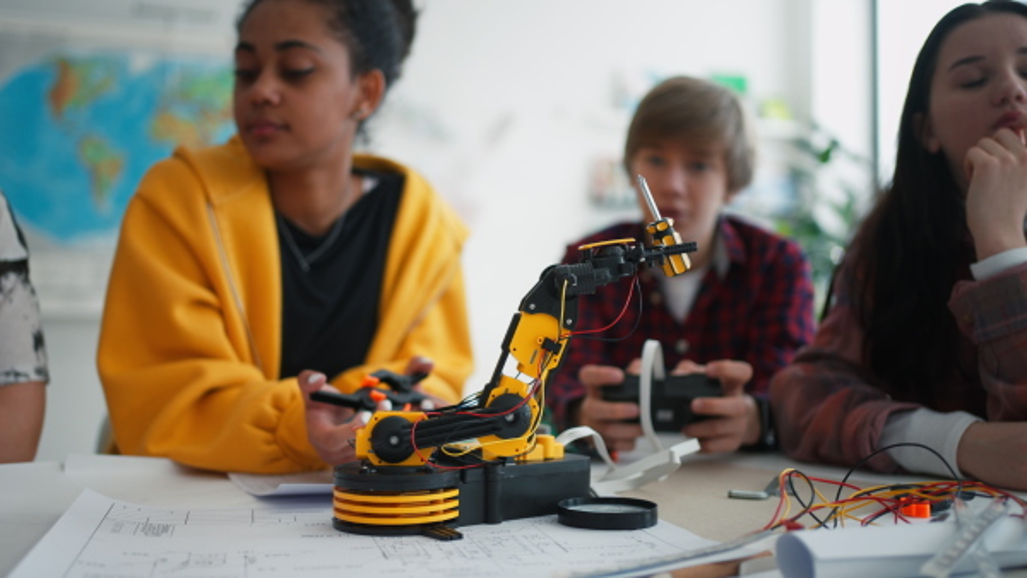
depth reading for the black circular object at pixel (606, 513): 1.18 meters
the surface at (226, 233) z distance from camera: 1.72 meters
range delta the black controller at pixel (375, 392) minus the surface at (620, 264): 0.18 meters
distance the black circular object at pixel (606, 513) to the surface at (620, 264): 0.21 meters
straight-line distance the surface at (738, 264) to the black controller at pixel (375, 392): 0.76 meters
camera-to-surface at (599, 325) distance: 1.97 meters
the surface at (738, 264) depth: 1.99 meters
